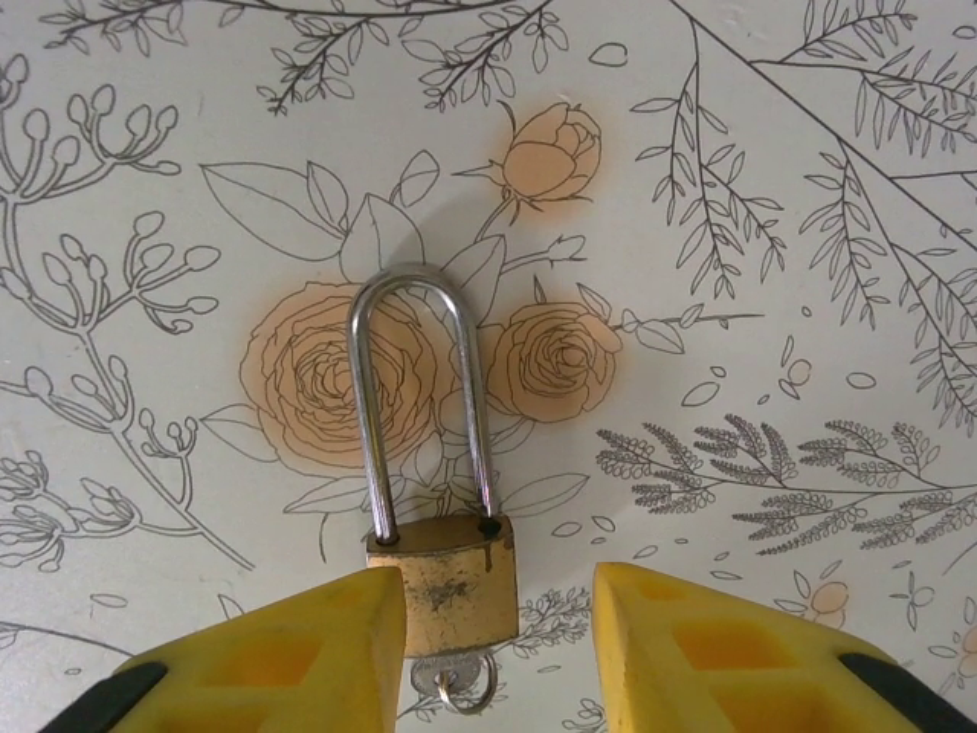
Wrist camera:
Which way is the padlock located at 446,587, left or right of the gripper jaws? Answer in a sentence.
=> The lateral correction needed for the padlock located at 446,587 is to the left.
tcp to the padlock located at 446,587 along the approach axis, how far
Answer in a sentence.
=> The along-axis distance from the fingertips to the padlock located at 446,587 works out to 2.0 centimetres.
